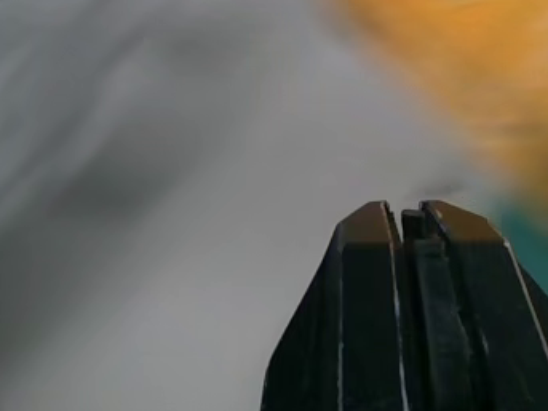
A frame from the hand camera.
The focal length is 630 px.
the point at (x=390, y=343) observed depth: 0.063m
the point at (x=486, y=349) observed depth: 0.061m
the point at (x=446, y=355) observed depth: 0.062m
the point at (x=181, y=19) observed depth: 0.318m
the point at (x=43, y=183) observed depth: 0.310m
